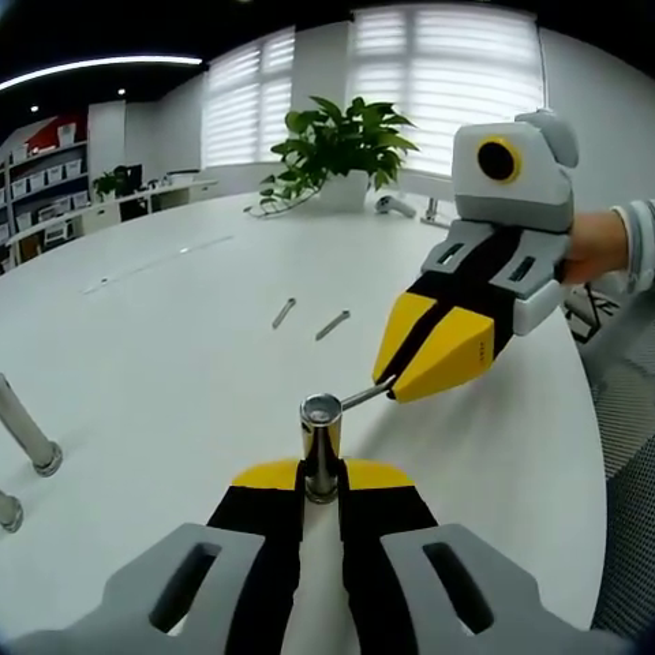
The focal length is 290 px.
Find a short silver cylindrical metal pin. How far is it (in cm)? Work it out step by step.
Position in the image: (319, 410)
Edges: (304, 448), (339, 448)
Size in pixels = 339 - 304 = 35 px
Real size: about 1.2 cm
Depth = focal length * real size / size in pixels = 290 * 1.2 / 35 = 9.9 cm
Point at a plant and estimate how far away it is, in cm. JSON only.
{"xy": [332, 142], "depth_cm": 64.4}
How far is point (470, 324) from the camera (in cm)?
10.7
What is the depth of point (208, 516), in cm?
10.9
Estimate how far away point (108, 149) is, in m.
3.119
